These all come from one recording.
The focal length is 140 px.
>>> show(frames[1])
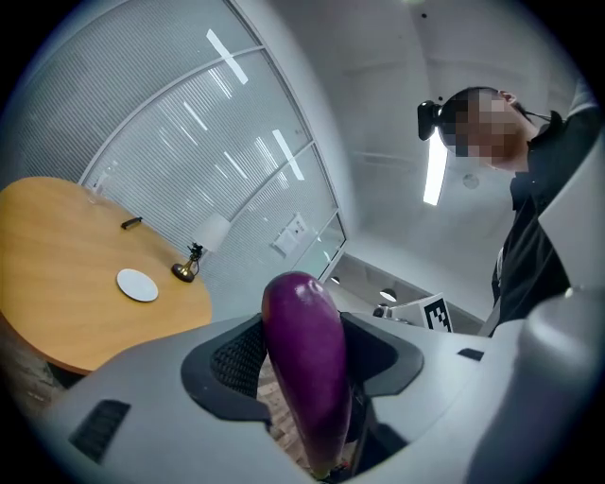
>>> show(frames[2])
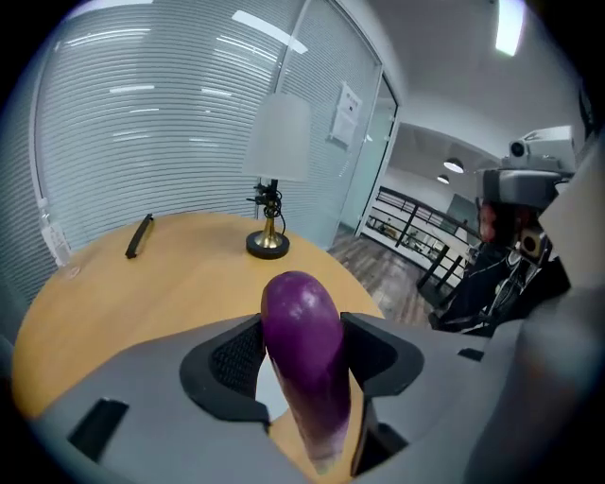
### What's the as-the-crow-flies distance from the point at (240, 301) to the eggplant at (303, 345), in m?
0.22

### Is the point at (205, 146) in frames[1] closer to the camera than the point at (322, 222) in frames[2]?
Yes

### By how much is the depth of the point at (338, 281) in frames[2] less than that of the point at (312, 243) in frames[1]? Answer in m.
1.68

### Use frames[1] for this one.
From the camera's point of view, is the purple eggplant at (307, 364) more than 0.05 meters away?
Yes

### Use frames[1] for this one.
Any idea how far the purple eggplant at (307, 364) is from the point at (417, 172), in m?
2.35

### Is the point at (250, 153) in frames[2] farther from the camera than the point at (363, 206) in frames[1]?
No

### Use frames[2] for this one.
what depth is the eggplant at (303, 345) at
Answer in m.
0.08

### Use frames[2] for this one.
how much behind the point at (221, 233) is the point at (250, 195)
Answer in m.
0.33

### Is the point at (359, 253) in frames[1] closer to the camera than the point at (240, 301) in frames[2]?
No

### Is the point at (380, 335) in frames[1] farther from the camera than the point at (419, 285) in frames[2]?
No

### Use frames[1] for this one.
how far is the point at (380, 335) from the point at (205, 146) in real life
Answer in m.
1.27

